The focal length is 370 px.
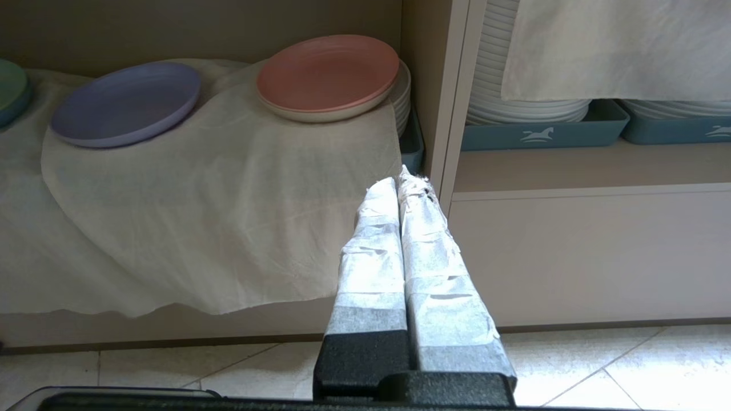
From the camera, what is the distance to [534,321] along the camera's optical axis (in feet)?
2.27

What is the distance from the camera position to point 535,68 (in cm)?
44.2

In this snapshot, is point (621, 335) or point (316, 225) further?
point (621, 335)

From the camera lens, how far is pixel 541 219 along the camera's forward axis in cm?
49.6

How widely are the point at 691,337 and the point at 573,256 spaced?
402 mm

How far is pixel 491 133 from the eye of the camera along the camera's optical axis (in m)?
0.50

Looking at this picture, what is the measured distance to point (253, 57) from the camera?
0.67 metres

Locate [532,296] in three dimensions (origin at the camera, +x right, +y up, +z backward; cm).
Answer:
(28.2, -15.5, -63.0)

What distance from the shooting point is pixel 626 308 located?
67.6 cm

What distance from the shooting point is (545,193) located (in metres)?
0.47

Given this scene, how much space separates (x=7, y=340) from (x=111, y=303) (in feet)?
1.12

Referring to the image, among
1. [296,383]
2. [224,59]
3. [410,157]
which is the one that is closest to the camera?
[410,157]

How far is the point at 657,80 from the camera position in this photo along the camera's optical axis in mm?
461

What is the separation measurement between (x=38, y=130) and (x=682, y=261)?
3.196ft

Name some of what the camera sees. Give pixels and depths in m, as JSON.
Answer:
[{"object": "lavender plate", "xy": [125, 103], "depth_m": 0.517}, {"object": "green plate", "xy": [8, 85], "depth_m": 0.535}]

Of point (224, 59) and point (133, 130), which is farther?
point (224, 59)

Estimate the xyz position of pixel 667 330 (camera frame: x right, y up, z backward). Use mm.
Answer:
(600, -248, -727)

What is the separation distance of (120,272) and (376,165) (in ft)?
1.30
